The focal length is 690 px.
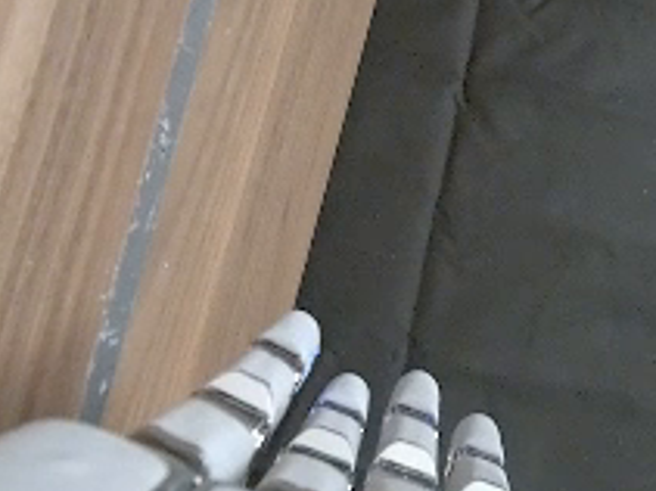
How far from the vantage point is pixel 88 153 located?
215 millimetres

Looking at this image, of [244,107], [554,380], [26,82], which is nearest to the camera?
[26,82]

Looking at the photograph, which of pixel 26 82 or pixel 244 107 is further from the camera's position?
pixel 244 107

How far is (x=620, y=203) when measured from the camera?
1.633 feet

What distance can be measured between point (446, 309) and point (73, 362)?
321 millimetres

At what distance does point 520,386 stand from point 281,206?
0.214 metres

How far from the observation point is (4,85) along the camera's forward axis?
17.7 centimetres

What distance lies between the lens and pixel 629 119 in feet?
1.659

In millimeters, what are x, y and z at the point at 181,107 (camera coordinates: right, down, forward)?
(-48, -42, 267)

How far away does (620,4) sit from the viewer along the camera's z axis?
0.519 metres

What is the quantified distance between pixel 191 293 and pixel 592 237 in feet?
1.032

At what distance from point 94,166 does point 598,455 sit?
0.401m

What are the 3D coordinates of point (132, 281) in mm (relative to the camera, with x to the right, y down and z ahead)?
(-65, 14, 257)

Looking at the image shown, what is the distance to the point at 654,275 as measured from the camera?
48.7 centimetres

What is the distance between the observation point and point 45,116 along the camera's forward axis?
193 mm

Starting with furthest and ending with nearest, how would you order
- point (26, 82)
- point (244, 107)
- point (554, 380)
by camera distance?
point (554, 380) > point (244, 107) > point (26, 82)

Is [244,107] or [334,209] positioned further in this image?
[334,209]

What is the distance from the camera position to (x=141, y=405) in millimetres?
286

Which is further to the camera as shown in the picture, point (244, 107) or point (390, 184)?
point (390, 184)

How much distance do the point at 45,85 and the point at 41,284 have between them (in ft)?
0.158

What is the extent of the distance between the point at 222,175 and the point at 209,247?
0.029m

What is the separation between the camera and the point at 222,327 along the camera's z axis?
1.183 ft

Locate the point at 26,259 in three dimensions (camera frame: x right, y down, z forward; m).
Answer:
(-0.075, 0.005, 0.197)
